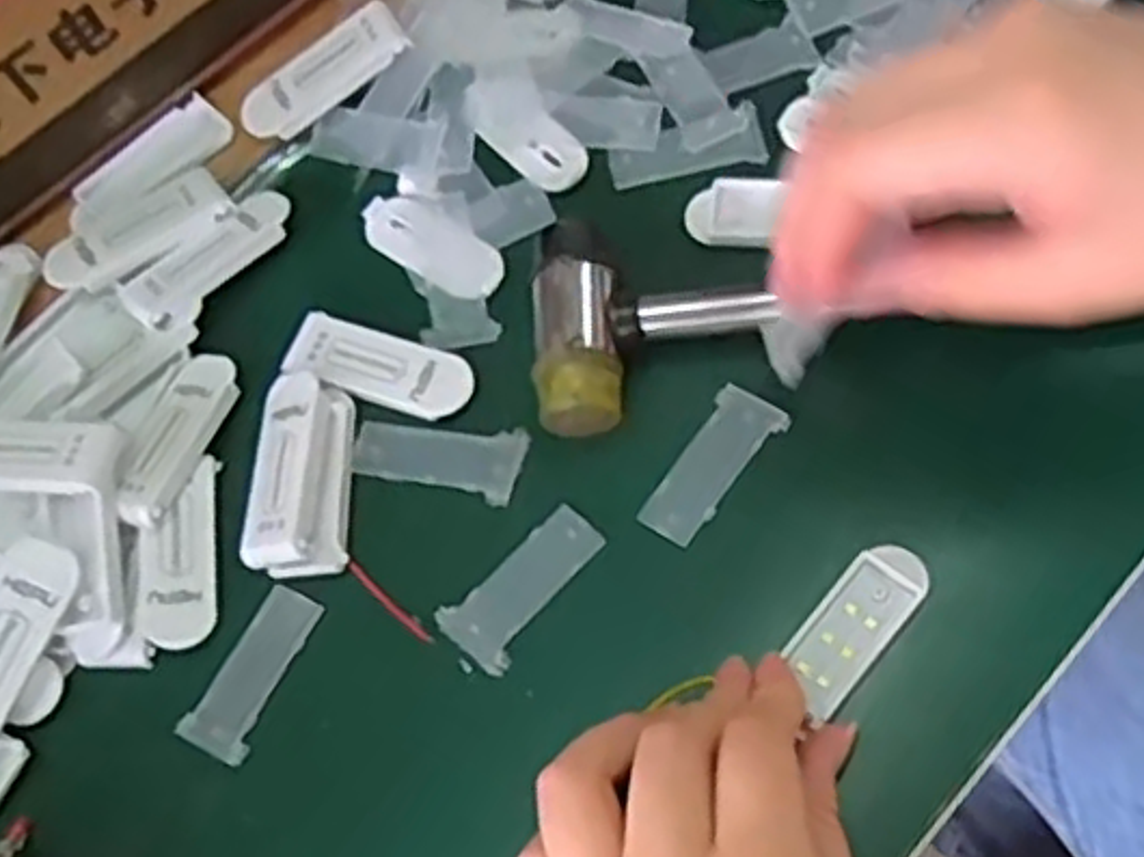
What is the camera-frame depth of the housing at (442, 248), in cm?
36.3
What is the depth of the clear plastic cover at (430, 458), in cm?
34.0
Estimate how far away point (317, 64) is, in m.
0.377
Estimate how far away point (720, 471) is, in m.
0.329
